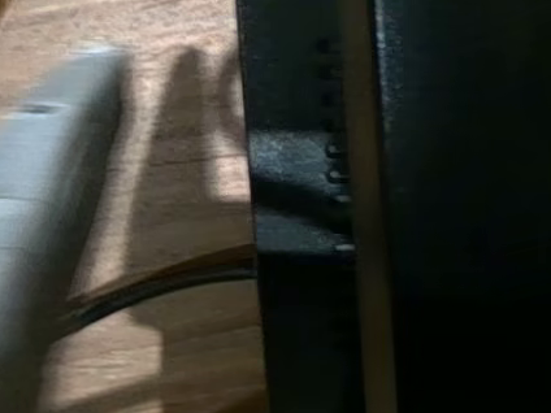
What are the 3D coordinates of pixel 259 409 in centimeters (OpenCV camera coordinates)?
(-0.3, 4.3, 18.7)

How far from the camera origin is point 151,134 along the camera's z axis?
0.589 ft

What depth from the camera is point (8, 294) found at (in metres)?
0.07

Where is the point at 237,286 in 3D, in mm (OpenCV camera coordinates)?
(-8, 17, 183)

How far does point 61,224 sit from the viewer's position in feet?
0.26

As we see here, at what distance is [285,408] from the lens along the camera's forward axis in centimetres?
14.2

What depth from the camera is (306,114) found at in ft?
0.42

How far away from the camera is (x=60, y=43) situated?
7.08 inches

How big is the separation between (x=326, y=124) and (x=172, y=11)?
0.06 metres

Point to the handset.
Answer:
(495,98)

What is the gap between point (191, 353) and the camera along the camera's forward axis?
0.615 ft

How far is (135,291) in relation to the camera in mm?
180
